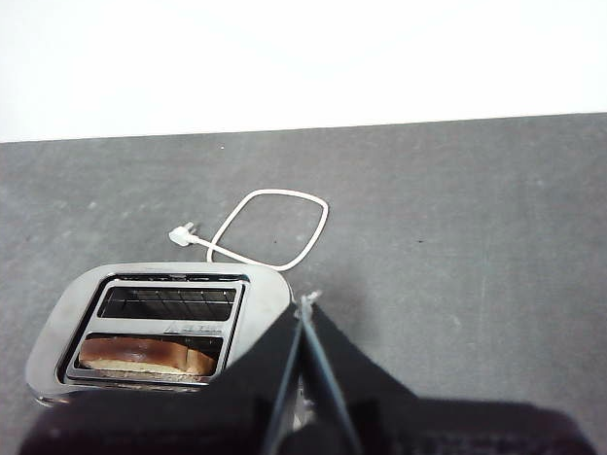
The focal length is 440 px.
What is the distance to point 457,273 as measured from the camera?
62.3cm

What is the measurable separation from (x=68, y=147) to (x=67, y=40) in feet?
0.82

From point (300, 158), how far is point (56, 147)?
57.1cm

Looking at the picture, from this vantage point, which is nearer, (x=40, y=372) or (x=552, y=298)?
(x=40, y=372)

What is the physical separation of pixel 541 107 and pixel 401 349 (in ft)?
1.72

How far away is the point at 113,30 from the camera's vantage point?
798mm

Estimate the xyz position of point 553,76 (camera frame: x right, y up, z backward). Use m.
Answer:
(0.419, 0.254, -0.732)

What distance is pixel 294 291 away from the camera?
2.137 ft

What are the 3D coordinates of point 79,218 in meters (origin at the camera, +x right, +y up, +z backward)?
(-0.418, 0.017, -0.830)

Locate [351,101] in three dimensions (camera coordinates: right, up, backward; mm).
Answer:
(92, 241, -835)

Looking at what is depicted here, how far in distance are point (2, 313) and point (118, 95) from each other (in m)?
0.46

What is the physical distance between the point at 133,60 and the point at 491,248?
0.72 m

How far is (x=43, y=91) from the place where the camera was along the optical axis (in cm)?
92.6

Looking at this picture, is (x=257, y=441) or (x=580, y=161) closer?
(x=257, y=441)

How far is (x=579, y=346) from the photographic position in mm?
529

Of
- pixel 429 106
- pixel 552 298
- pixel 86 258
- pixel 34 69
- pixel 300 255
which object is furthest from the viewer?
pixel 34 69

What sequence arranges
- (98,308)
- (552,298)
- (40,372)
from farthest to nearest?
(552,298), (98,308), (40,372)

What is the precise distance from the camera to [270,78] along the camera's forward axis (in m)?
0.82

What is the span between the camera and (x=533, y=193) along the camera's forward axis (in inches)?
27.05

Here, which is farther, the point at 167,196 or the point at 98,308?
the point at 167,196

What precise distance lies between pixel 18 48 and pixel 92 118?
7.11 inches

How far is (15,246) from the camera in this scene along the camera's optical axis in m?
0.81

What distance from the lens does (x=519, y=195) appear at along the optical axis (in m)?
0.69
